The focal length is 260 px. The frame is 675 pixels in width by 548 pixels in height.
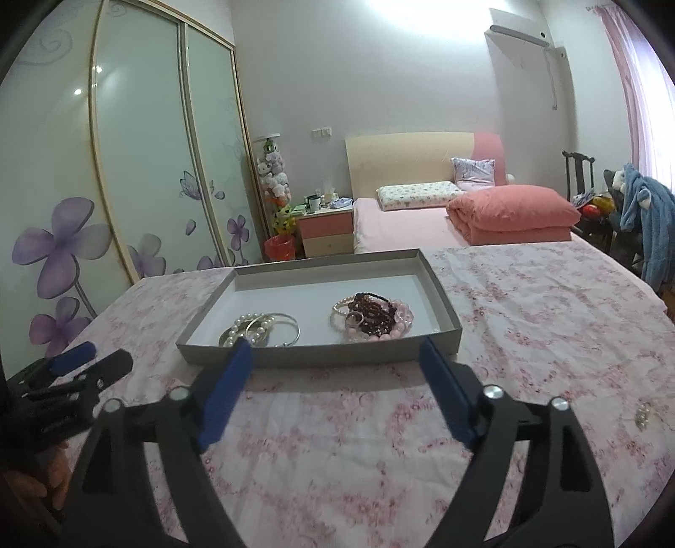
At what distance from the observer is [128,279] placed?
840 millimetres

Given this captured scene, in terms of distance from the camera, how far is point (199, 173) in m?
1.427

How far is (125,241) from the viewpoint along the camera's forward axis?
865 millimetres

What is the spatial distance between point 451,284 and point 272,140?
2143mm

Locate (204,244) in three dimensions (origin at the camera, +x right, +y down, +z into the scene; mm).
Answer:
(-849, -196, 1509)

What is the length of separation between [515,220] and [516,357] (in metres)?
1.101

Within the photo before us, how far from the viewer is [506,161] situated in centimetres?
197.4

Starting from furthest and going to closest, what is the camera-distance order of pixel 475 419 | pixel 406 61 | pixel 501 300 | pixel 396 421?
pixel 406 61 > pixel 501 300 > pixel 396 421 > pixel 475 419

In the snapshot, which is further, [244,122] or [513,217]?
[244,122]

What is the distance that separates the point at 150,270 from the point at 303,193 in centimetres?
160.8

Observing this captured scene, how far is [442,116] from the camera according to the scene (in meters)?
1.888

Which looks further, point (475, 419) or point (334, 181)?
point (334, 181)

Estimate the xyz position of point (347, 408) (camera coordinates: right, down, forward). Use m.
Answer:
(0.010, 0.120, 0.212)

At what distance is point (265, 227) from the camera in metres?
2.473

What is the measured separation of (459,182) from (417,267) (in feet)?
6.501

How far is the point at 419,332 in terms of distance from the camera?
28.3 cm

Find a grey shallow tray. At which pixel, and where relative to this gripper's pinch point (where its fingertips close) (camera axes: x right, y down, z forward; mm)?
(438,291), offset (130, -16, 186)

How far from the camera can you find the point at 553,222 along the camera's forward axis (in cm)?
96.4
